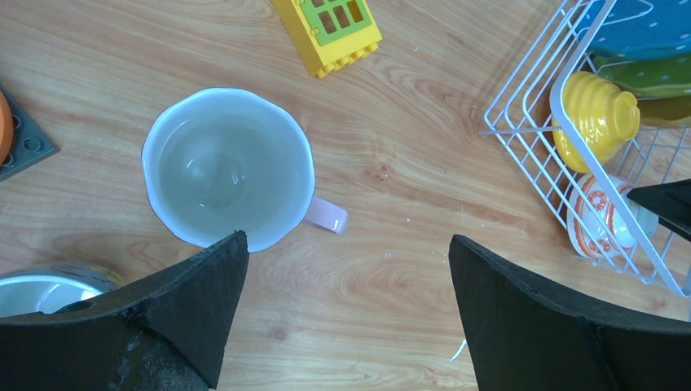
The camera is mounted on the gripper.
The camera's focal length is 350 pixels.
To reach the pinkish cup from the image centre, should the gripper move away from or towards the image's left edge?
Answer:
towards
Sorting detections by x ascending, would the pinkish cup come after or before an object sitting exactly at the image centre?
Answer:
before
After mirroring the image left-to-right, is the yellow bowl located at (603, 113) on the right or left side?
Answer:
left
